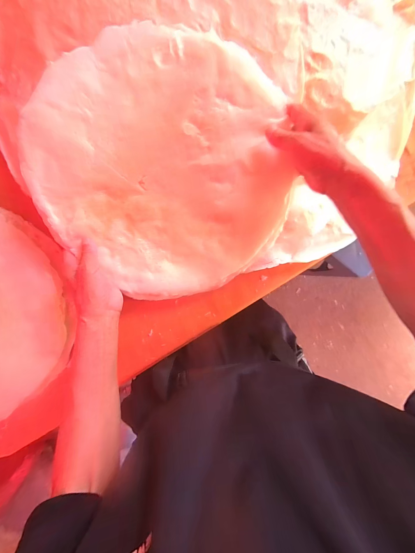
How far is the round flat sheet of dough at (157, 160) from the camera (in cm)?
33.9
